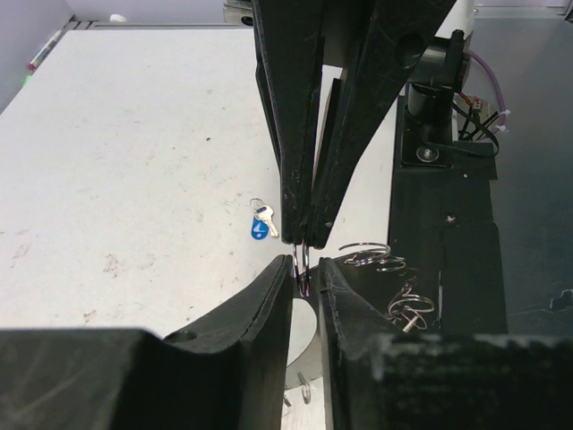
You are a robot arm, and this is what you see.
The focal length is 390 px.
Relative to the camera, is the spot at x=313, y=146 nearer than the spot at x=31, y=228? Format: JSON -> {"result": true}
i need the depth for the spot at x=460, y=273
[m] Format: JSON -> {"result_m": 0.431}
please estimate depth for the blue-tagged key located at x=259, y=225
[m] Format: JSON -> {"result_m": 0.519}
